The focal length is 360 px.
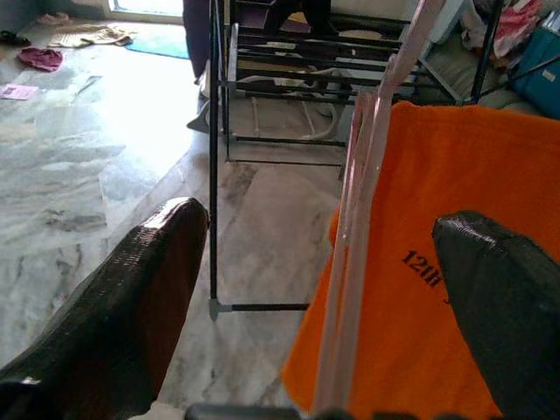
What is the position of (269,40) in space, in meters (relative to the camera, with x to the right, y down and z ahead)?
(-0.028, -0.470, 0.978)

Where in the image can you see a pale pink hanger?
[360, 201]

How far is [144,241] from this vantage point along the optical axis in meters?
0.071

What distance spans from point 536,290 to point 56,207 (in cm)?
125.3

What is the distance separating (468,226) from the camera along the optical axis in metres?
0.086

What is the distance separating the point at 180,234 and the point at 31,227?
1170 millimetres

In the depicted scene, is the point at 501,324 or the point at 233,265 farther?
the point at 233,265

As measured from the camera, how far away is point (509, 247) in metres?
0.073

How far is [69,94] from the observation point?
1.530 metres

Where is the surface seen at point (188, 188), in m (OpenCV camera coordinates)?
(-0.313, -0.071, 1.210)

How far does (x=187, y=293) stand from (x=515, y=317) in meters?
0.070

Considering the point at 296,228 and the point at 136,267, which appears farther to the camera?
the point at 296,228

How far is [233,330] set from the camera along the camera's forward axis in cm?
88.1

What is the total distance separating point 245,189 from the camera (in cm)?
124.0

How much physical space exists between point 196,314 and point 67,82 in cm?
134.0

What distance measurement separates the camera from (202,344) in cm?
84.7

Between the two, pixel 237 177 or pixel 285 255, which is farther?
pixel 237 177

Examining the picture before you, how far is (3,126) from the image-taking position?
1.327 m
